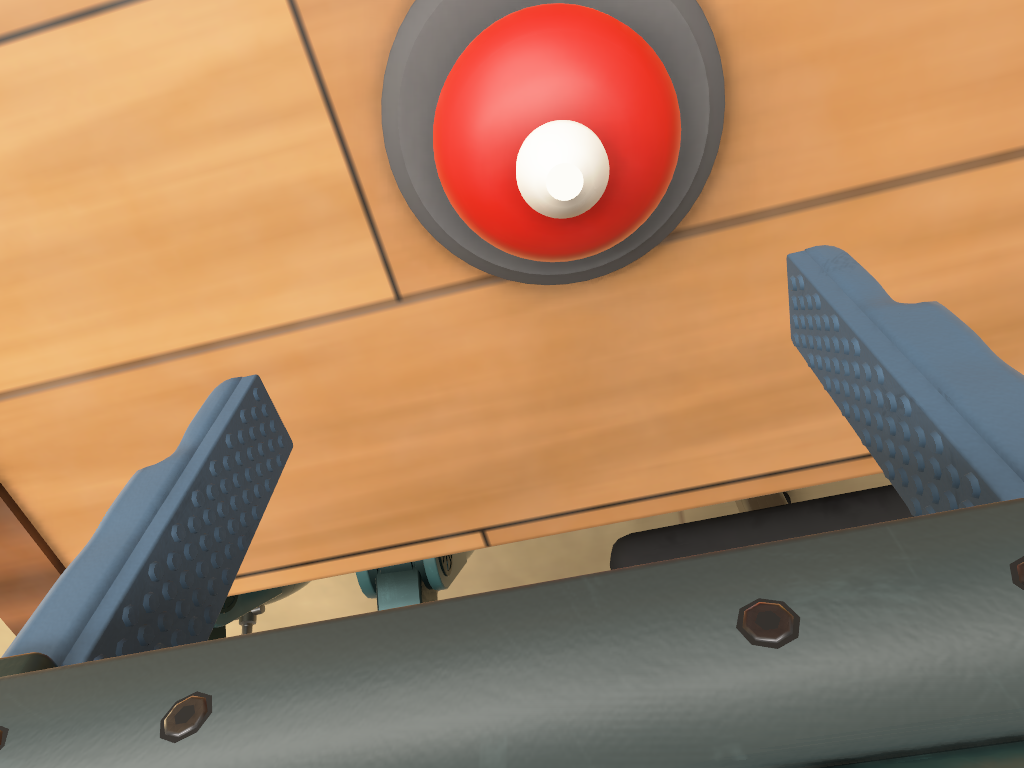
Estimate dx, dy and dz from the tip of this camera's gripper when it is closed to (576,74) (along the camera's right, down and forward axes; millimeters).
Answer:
(17, -84, 56)

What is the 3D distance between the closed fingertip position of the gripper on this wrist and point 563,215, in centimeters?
6.9

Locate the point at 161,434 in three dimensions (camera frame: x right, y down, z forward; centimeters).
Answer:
(-16.5, 2.4, 34.0)

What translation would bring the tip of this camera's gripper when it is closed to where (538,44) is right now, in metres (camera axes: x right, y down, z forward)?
(0.006, -0.093, 0.057)

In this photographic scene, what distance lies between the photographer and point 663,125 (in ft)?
0.728

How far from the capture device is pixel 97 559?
0.109m

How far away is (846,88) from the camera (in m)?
0.262

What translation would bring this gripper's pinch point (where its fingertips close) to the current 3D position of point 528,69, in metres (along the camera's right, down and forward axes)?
(0.003, -0.086, 0.057)

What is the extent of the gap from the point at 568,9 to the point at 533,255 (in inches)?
2.97

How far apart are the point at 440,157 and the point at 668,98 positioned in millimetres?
74

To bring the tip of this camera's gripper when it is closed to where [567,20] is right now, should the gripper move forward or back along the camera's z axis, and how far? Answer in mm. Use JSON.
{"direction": "forward", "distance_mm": 58}

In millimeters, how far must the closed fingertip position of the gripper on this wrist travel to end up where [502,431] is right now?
187

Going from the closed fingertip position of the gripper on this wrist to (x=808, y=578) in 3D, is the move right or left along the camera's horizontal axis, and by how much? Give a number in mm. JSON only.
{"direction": "right", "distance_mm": 23}

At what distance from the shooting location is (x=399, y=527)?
0.367 m

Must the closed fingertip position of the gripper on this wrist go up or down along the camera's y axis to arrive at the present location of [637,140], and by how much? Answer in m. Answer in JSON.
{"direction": "up", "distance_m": 0.068}

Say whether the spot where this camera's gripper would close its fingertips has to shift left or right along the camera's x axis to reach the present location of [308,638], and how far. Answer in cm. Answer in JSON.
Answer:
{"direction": "left", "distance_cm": 2.1}

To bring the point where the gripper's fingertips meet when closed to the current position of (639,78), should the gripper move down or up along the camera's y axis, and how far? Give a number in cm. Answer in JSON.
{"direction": "up", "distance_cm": 8.5}

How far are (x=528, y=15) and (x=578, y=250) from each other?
0.073m

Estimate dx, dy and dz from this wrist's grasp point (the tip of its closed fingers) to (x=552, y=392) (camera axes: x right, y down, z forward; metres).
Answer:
(0.017, 0.010, 0.174)

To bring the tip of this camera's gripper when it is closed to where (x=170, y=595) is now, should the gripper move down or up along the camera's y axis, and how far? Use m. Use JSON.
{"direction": "down", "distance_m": 0.038}
